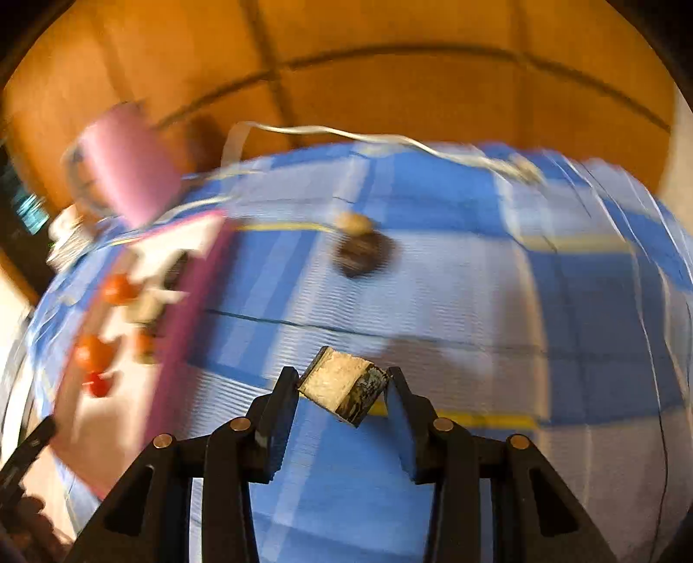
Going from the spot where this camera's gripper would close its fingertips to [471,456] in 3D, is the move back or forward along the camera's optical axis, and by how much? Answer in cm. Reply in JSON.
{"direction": "back", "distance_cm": 6.8}

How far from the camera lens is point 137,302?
0.703 ft

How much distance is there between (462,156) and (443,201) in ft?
0.40

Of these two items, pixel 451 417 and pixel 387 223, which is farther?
pixel 387 223

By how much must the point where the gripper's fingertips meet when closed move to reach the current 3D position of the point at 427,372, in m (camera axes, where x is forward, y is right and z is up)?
(0.021, 0.051, -0.006)

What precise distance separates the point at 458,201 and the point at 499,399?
0.20 metres

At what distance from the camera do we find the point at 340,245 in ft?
0.67

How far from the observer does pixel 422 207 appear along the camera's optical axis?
0.804 feet

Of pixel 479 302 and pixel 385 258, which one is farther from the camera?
pixel 385 258

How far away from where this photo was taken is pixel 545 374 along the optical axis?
12.8cm

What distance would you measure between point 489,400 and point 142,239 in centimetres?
42.2

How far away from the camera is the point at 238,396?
0.533 ft

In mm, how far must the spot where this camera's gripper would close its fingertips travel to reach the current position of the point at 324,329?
59

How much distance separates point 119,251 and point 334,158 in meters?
0.42

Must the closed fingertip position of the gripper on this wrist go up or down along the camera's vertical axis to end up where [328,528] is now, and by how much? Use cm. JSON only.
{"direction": "down", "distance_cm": 8.2}

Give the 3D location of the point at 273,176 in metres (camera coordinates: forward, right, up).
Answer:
(0.354, -0.099, 0.186)

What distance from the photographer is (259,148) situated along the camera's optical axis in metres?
0.42

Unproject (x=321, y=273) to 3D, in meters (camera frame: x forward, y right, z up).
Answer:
(0.217, -0.016, 0.024)

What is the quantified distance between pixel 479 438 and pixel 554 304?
0.15m

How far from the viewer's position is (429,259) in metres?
0.20

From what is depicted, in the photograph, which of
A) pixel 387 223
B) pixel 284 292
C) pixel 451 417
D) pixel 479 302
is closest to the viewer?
pixel 451 417

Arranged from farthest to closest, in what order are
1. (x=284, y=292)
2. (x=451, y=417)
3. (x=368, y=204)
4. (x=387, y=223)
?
(x=368, y=204) → (x=387, y=223) → (x=284, y=292) → (x=451, y=417)

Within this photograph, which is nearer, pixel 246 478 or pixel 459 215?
pixel 246 478

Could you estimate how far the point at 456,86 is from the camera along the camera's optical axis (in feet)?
0.86

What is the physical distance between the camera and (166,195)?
36.0cm

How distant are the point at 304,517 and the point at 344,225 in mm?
214

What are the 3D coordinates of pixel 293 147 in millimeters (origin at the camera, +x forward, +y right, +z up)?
(418, -85, 279)
